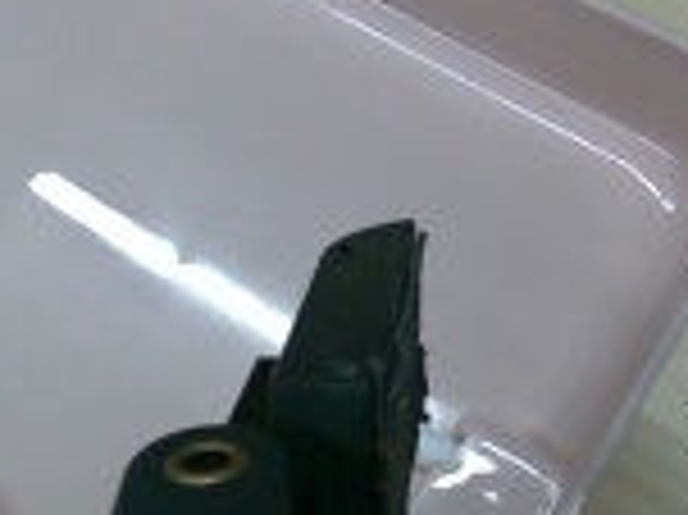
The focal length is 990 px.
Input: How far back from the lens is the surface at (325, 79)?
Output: Approximately 19.4 cm
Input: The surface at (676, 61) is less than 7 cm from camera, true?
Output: No
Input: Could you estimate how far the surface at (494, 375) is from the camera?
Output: Approximately 16.3 cm
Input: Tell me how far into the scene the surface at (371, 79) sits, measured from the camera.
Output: Approximately 19.2 cm
